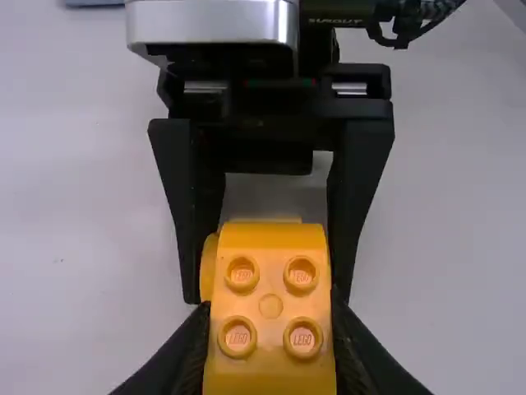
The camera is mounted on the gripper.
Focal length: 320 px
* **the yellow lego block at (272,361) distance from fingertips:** 1.8 cm
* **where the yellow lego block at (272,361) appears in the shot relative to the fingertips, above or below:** below
